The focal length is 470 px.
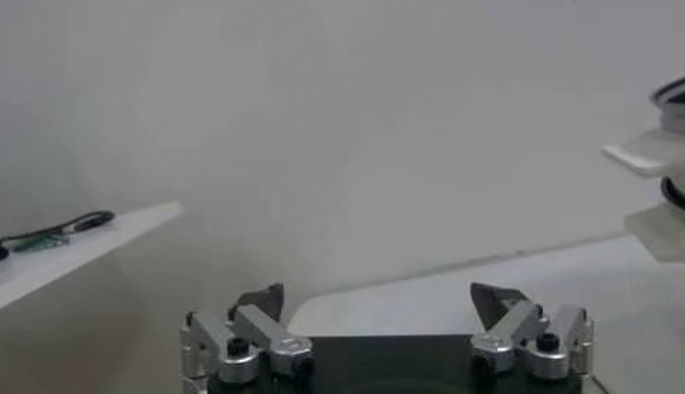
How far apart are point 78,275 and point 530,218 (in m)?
0.78

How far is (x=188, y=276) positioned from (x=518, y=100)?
0.60 meters

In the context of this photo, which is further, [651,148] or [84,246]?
[84,246]

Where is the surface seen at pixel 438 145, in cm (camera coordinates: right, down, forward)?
(13.8, -7.3, 67.1)

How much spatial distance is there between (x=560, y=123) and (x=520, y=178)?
91 mm

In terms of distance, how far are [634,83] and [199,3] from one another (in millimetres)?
617

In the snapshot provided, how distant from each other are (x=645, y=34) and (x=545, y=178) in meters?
0.22

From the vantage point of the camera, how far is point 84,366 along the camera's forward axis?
0.91m

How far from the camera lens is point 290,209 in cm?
74.1

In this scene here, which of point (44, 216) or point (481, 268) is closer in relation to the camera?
point (481, 268)

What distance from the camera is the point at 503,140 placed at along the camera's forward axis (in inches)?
25.62

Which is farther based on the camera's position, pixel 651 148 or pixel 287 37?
pixel 287 37

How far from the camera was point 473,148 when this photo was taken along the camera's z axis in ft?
2.17

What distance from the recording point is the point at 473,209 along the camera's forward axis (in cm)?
68.3

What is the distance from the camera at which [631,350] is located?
1.340ft

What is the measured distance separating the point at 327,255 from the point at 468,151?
26.9 cm

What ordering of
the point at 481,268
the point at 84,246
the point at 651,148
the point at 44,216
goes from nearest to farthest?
1. the point at 651,148
2. the point at 84,246
3. the point at 481,268
4. the point at 44,216

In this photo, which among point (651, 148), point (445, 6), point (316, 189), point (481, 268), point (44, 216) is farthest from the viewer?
point (44, 216)

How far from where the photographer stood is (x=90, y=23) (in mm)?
734

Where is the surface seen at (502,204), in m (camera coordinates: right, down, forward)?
(0.231, 0.010, 0.673)

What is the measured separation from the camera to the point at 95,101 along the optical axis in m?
0.77

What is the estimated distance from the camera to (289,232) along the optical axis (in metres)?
0.75

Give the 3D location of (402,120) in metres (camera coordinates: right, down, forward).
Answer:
(0.087, -0.110, 0.672)
